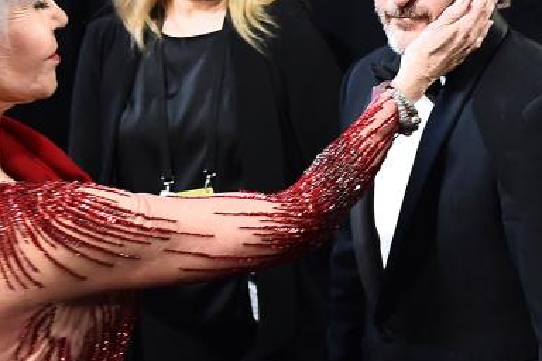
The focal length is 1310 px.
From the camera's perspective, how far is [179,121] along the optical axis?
3.00 meters

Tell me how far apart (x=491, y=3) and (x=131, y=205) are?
27.9 inches

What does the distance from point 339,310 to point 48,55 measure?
2.74ft

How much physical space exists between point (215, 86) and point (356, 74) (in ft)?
2.36

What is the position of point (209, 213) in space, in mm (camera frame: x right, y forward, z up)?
(-76, 1640, -41)

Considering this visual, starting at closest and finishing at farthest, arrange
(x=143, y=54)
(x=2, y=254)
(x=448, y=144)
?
(x=2, y=254), (x=448, y=144), (x=143, y=54)

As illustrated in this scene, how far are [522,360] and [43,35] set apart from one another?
0.85 meters

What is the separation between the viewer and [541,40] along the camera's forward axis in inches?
134

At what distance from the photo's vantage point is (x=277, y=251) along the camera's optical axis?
1.68 meters

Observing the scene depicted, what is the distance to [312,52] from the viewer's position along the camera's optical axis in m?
3.10

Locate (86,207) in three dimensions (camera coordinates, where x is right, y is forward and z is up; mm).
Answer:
(-215, 1563, -32)

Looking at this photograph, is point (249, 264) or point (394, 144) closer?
point (249, 264)

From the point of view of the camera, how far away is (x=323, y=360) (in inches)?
127

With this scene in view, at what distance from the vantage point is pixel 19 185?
1596mm

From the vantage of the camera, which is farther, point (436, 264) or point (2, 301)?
point (436, 264)

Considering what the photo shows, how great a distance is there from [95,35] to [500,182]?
5.12 feet

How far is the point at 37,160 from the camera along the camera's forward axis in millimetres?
1792

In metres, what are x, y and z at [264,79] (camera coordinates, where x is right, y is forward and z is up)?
(-0.01, 3.01, 0.23)

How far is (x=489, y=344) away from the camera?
194 cm

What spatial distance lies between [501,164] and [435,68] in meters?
0.18

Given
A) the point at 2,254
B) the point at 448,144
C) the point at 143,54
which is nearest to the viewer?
the point at 2,254

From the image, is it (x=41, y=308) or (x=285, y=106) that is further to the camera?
(x=285, y=106)

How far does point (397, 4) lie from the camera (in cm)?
209
